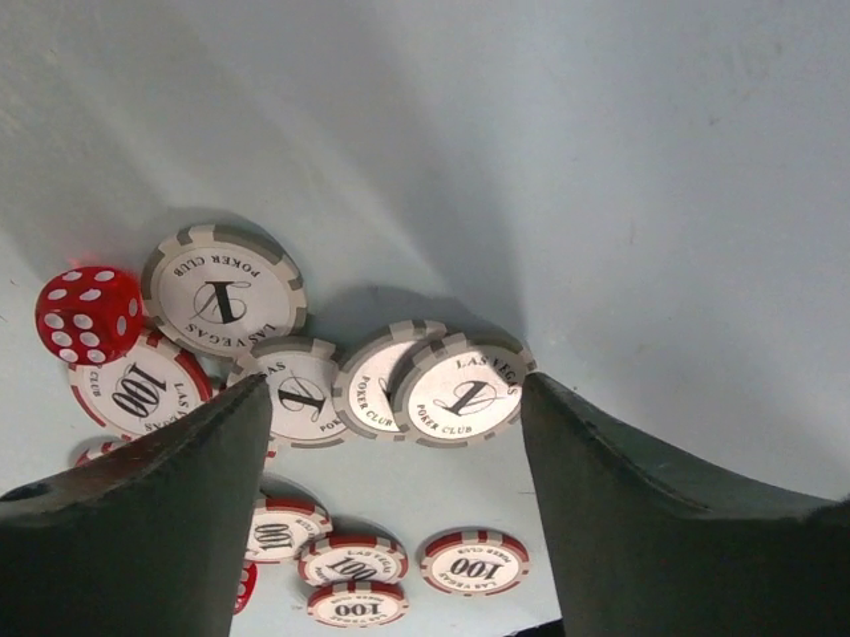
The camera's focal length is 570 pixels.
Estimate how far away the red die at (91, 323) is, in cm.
13.2
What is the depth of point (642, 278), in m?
0.135
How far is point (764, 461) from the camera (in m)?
0.174
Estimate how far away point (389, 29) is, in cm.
10.5
